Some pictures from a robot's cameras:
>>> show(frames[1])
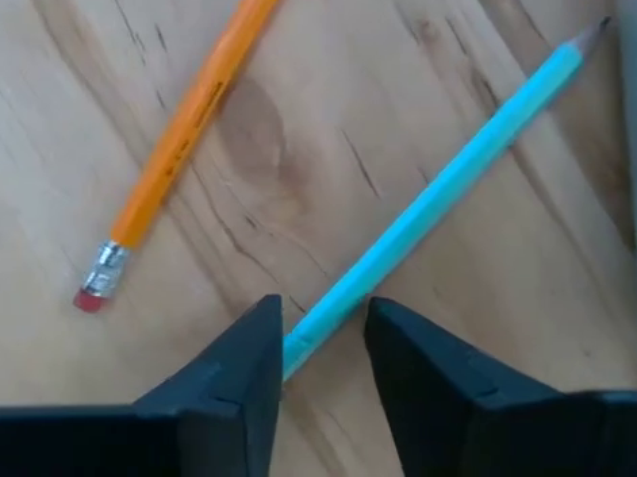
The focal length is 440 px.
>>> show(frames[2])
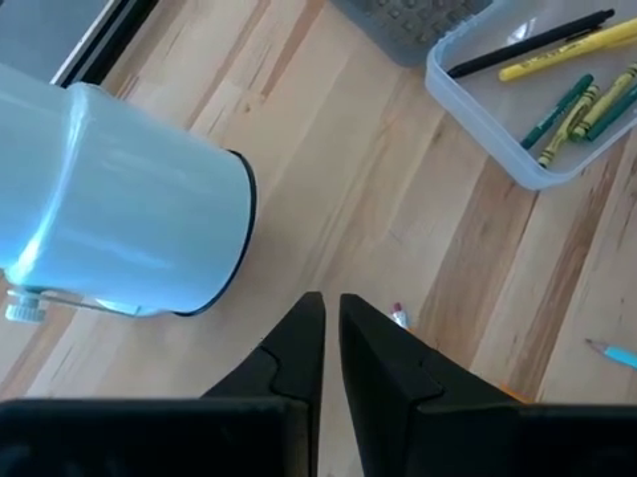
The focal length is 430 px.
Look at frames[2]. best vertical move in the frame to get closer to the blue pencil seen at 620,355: down
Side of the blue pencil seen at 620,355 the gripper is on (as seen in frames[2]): left
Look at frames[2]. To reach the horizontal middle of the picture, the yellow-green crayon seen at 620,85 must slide left.
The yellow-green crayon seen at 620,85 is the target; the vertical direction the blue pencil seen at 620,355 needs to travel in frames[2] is up.
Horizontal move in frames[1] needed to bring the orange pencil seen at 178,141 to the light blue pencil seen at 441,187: right.
